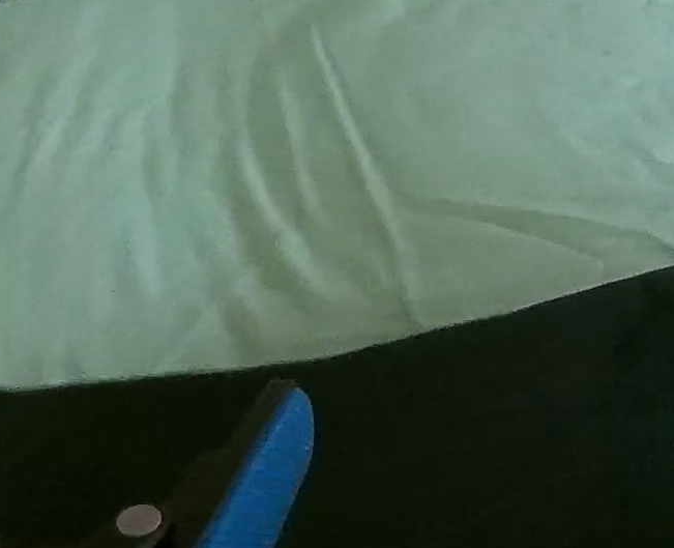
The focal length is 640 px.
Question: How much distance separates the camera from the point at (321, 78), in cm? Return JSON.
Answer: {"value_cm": 32.2}

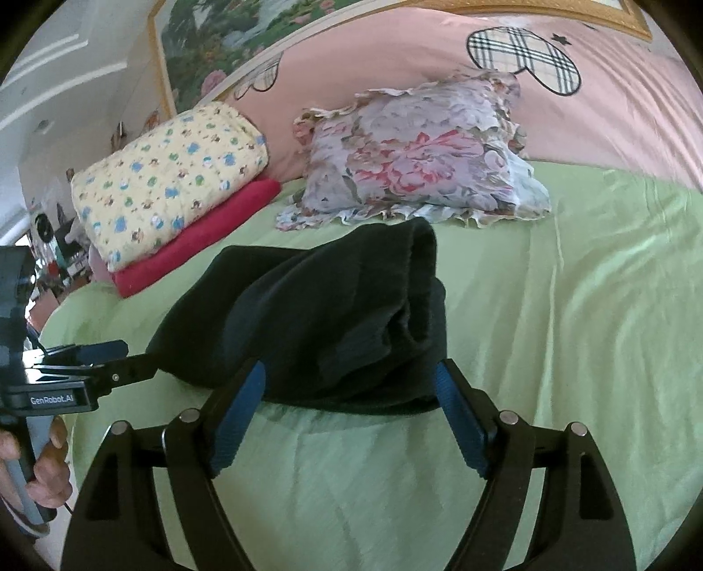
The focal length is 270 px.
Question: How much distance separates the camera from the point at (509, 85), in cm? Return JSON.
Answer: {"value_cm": 28.7}

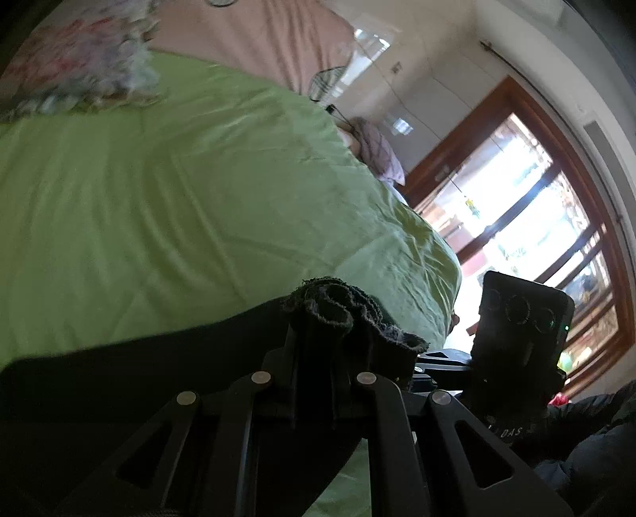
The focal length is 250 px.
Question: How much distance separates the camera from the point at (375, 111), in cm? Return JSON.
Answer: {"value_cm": 139.9}

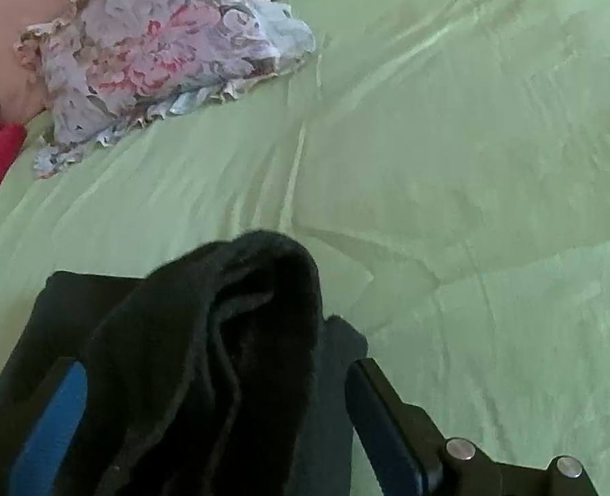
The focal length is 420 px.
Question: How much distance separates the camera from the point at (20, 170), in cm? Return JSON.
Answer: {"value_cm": 61.1}

